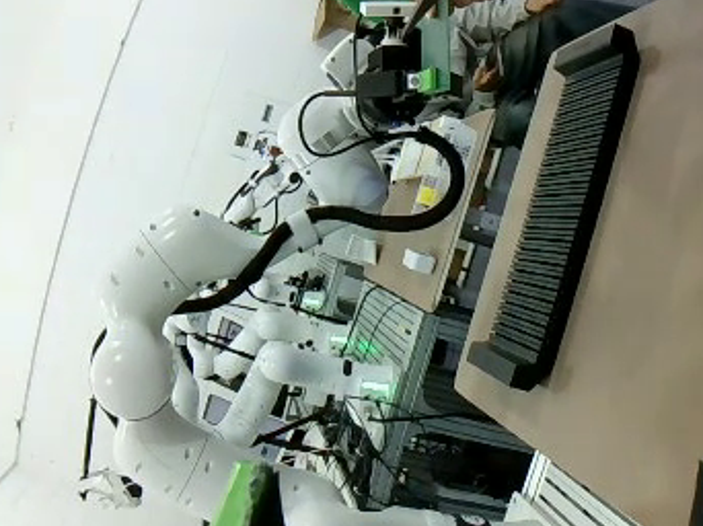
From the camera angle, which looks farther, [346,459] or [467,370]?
[346,459]

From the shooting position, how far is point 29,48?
4906 millimetres

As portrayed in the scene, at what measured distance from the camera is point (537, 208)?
3.315 ft

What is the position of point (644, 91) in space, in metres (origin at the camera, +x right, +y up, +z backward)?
(0.354, 0.212, -0.838)

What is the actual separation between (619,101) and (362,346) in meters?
1.90

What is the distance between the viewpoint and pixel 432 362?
95.74 inches

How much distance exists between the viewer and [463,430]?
2.21 m

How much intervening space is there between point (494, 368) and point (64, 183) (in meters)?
4.77

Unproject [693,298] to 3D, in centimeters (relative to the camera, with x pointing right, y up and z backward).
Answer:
(31.6, -3.4, -63.5)

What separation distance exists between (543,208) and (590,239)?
128 millimetres

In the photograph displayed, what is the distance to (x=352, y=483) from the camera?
7.330 ft

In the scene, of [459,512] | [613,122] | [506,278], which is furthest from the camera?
[459,512]

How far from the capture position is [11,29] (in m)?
4.85

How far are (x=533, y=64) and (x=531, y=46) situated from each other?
6.9 centimetres

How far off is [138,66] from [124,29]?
0.976ft

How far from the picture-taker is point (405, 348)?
2.17 meters

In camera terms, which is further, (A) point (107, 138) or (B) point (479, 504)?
(A) point (107, 138)

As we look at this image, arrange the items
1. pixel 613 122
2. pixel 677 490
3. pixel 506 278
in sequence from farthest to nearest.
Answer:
pixel 506 278
pixel 613 122
pixel 677 490

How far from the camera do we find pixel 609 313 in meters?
0.78

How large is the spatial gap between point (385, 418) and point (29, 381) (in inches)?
157.54

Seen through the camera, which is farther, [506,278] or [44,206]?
[44,206]

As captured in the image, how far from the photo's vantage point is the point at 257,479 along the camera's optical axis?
0.432ft

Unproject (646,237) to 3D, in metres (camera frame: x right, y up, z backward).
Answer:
(0.313, 0.028, -0.746)
